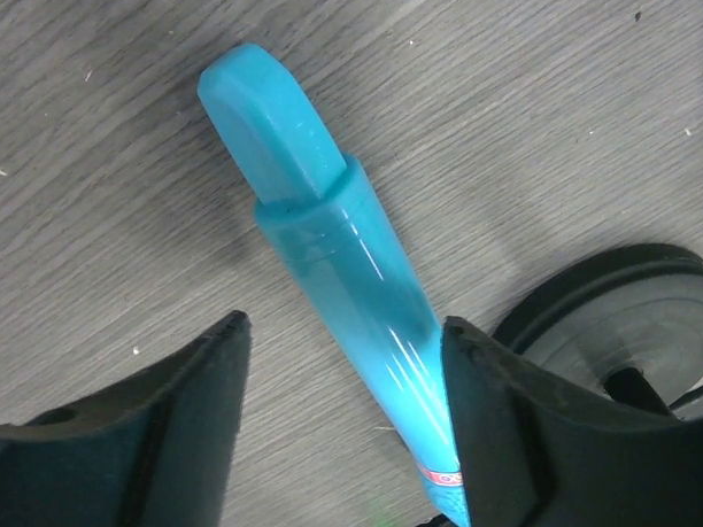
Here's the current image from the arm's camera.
* **camera-to-spot at column 618, row 216 distance:** 18.2 centimetres
* **the tabletop at column 41, row 156 ↔ the spot at column 618, row 216 distance:** 18.7 centimetres
* **sensor-to-spot at column 284, row 380 distance:** 19.9 centimetres
* **camera depth of the spot at column 505, row 291:** 19.3 centimetres
